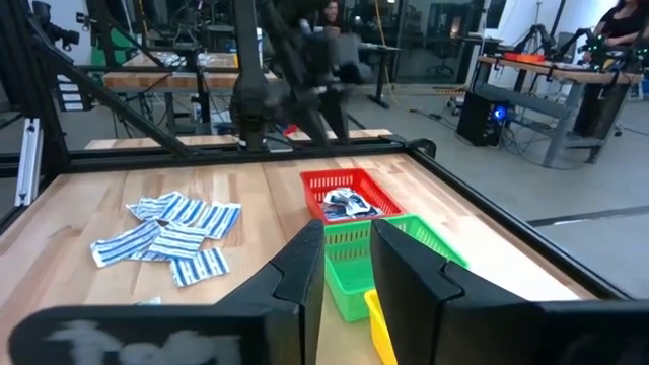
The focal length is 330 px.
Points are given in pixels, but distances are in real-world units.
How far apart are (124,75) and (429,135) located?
9.920 feet

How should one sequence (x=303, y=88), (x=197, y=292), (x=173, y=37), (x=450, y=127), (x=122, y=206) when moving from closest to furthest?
(x=197, y=292), (x=303, y=88), (x=122, y=206), (x=173, y=37), (x=450, y=127)

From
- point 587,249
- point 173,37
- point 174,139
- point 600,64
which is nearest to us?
point 174,139

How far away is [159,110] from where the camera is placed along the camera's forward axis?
241.2 cm

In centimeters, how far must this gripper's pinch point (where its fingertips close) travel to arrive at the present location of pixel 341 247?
32.1

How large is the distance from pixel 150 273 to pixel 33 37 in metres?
0.425

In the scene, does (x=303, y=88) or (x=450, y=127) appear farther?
(x=450, y=127)

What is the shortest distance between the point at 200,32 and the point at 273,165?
1072mm

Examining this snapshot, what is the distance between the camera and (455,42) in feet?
15.816

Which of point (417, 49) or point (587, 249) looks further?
point (417, 49)

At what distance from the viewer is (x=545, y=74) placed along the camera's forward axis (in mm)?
2964

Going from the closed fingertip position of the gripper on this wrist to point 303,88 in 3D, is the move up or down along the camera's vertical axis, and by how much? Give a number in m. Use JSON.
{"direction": "up", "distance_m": 0.131}

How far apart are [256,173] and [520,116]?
3660 mm

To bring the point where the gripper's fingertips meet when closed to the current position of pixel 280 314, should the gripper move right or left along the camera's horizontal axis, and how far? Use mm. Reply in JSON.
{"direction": "left", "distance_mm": 16}

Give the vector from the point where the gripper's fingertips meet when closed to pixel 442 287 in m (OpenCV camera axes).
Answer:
(0.012, 0.002, -0.046)

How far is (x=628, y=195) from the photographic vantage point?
8.612ft

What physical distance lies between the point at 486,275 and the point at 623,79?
3.431 metres

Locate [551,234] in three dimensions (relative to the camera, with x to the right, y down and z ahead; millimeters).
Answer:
(1442, 352, 2070)

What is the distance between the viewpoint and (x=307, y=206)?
0.558 meters

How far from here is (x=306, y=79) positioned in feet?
1.367

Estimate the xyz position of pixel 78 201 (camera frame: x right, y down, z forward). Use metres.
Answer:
(-0.395, 0.036, 0.527)

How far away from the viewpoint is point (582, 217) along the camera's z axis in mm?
2272

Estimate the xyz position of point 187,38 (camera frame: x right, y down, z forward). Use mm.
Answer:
(-589, -609, 1415)

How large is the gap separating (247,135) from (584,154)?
12.901 ft

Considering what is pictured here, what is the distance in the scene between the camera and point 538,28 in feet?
10.843

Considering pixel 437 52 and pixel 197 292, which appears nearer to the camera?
pixel 197 292

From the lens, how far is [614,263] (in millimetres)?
1852
